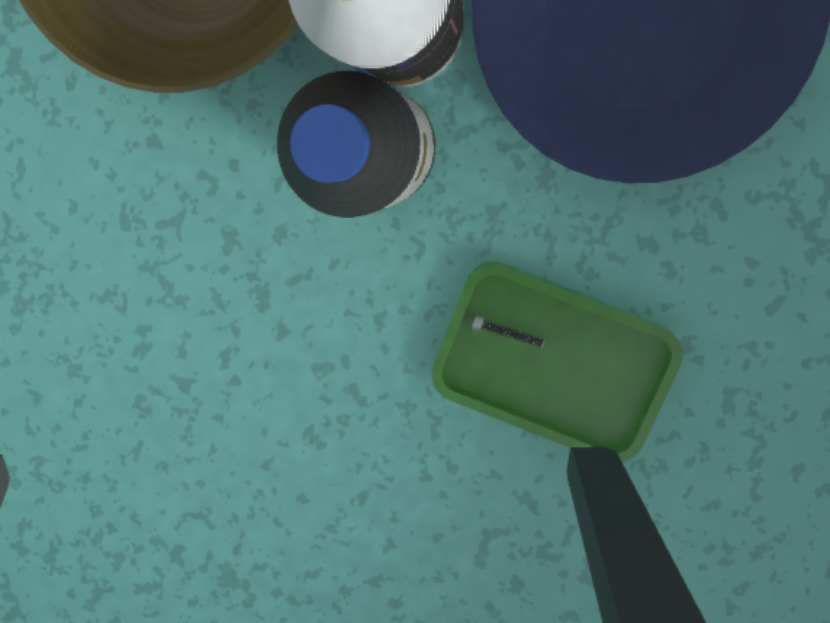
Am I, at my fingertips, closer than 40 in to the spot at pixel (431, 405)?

Yes

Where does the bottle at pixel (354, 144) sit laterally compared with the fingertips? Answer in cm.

1.0 cm to the right

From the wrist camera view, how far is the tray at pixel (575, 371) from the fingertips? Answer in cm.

41.9 cm

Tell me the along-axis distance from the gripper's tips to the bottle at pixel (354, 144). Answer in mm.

258 mm

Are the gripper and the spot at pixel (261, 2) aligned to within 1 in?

No

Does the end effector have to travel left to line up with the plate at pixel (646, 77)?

No

